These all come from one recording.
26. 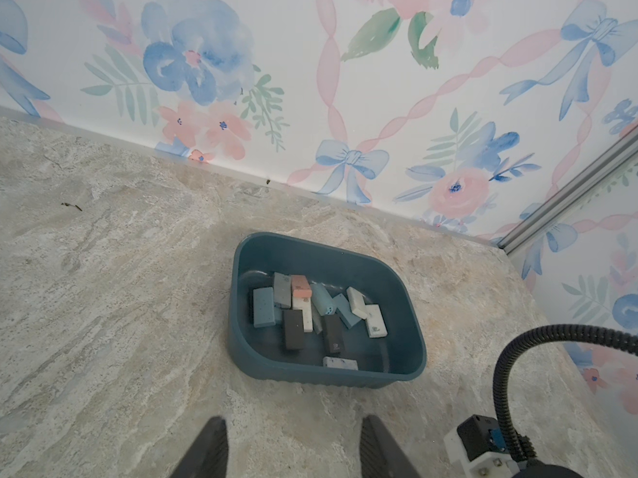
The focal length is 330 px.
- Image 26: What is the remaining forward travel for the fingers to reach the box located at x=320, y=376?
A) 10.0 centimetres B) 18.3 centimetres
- B) 18.3 centimetres
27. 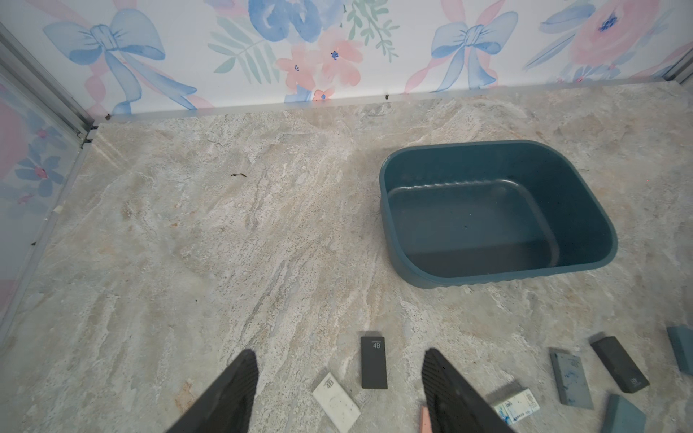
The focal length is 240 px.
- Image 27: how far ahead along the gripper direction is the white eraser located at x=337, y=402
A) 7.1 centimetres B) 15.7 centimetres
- A) 7.1 centimetres
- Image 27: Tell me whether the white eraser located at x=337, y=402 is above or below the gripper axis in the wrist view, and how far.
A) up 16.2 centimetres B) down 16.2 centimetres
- B) down 16.2 centimetres
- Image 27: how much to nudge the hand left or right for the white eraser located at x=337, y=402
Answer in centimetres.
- Left 0.4 centimetres
